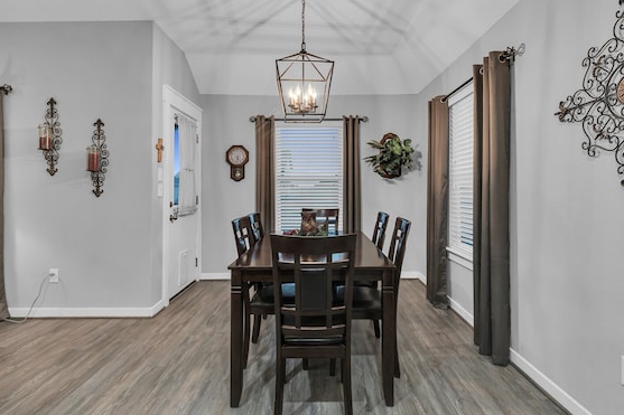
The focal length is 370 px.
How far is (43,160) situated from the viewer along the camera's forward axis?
3659mm

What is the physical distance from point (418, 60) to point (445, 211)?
1.82m

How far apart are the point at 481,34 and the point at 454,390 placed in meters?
2.79

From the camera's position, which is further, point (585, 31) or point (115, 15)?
point (115, 15)

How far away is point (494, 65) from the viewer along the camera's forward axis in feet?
8.51

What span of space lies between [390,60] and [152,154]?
10.00ft

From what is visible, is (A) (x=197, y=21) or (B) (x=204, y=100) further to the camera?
(B) (x=204, y=100)

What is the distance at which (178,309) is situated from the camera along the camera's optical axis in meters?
3.92

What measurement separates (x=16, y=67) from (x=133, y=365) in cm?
307

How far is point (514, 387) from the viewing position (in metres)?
2.28

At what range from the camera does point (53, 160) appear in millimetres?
3632

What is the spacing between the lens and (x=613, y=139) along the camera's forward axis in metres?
1.72

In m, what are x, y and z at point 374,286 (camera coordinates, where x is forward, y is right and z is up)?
(2.85, 0.49, -0.61)

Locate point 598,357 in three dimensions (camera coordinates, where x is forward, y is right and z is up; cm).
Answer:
(181, 144, -75)

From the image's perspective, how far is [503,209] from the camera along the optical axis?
2567 millimetres

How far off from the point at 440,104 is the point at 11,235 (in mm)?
4481

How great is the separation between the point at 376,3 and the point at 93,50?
8.99ft

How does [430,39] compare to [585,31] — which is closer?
[585,31]

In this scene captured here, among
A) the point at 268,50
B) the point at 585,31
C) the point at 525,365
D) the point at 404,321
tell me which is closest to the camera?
the point at 585,31

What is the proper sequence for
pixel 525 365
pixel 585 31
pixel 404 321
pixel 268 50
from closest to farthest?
pixel 585 31
pixel 525 365
pixel 404 321
pixel 268 50

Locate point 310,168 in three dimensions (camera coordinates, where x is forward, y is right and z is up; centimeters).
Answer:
(519, -1, 56)

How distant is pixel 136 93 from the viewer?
11.8 ft

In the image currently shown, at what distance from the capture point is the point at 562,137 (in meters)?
2.07
